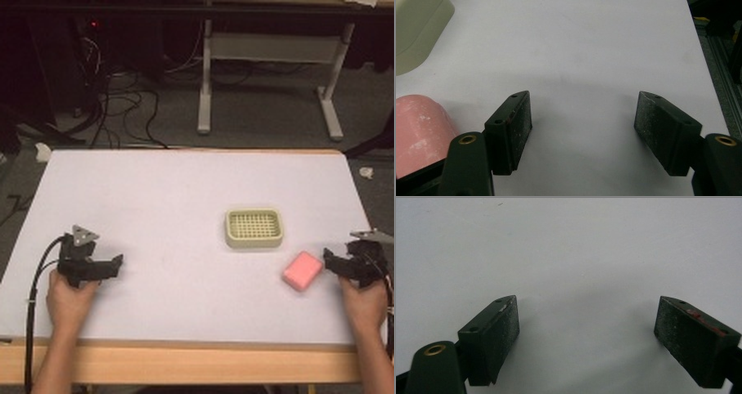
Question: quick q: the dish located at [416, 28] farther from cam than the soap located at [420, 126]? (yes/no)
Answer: Yes.

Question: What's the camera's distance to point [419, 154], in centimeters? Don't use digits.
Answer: Seven centimetres.

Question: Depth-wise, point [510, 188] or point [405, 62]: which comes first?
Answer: Point [510, 188].

